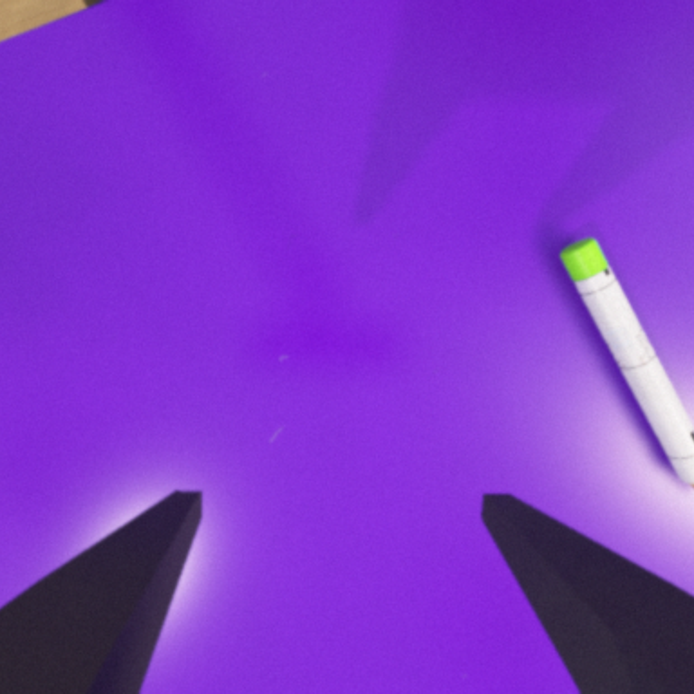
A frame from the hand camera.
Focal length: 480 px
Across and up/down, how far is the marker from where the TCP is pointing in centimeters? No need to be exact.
right by 14 and up by 1

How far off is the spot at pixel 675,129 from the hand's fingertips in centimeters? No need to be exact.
23

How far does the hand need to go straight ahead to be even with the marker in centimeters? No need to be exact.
10

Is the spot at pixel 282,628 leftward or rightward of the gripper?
left

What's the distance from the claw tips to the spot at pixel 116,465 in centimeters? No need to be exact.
16

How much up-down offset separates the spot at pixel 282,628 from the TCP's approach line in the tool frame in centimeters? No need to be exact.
down by 13

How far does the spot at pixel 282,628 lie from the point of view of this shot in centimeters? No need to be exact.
25

